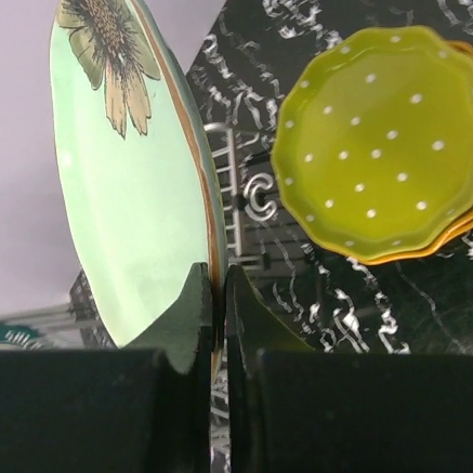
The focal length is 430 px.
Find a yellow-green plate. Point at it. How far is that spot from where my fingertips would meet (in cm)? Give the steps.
Where the fingertips would meet: pixel (220, 273), depth ≈ 14.9 cm
Yellow-green plate: pixel (388, 132), depth ≈ 36.3 cm
Forward = object depth - fingertip depth = 36.3 - 14.9 = 21.4 cm
Right of the fingertips ≈ 14.2 cm
Down from the fingertips ≈ -9.3 cm
Total distance = √(forward² + right² + down²) = √(21.4² + 14.2² + (-9.3)²) = 27.3 cm
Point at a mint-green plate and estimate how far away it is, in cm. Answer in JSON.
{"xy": [138, 174], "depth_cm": 19.7}
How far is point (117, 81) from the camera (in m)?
0.191
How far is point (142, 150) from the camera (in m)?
0.188
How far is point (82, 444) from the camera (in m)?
0.029
